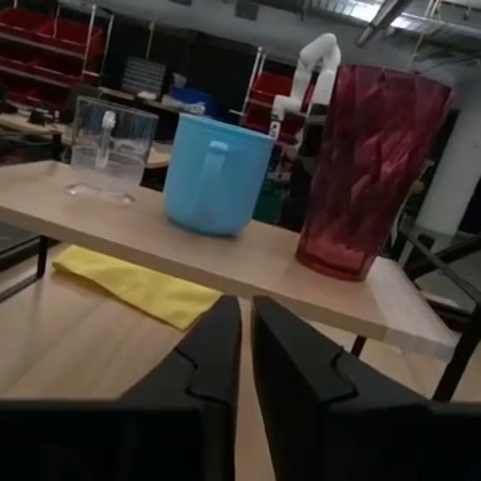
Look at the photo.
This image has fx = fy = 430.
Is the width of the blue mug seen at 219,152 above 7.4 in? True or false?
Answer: False
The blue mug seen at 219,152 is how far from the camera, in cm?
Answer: 33.8 cm
